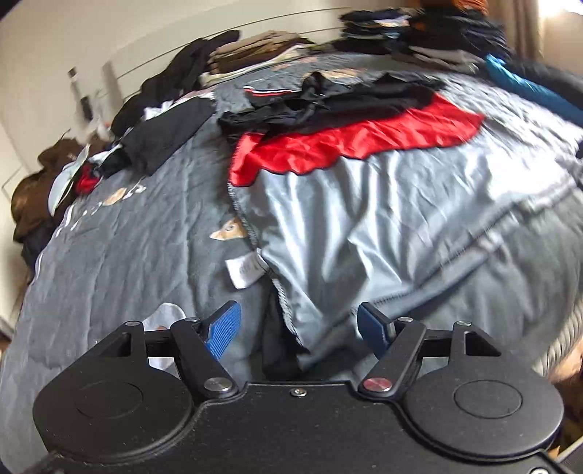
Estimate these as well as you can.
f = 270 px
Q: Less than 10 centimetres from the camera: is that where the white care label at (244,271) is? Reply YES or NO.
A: NO
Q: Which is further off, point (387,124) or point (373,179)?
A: point (387,124)
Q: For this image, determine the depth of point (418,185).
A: 28.0 centimetres
